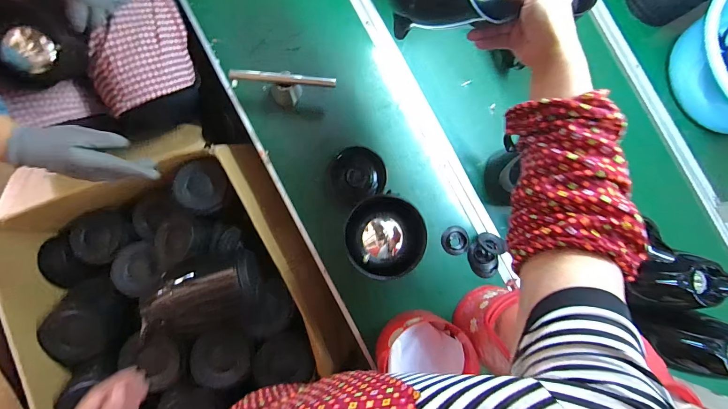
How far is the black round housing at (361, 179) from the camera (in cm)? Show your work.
Opposite edges: (354, 146), (354, 206)
Actual size ≈ 12.7 cm
Size in pixels = 206 − 146 = 60 px
Focal length ≈ 330 px
Distance from the camera = focal length × actual size ÷ size in pixels = 330 × 12.7 ÷ 60 = 69.8 cm
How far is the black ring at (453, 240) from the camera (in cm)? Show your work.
Opposite edges: (455, 225), (455, 255)
Actual size ≈ 6.5 cm
Size in pixels = 255 − 225 = 30 px
Distance from the camera = focal length × actual size ÷ size in pixels = 330 × 6.5 ÷ 30 = 71.5 cm
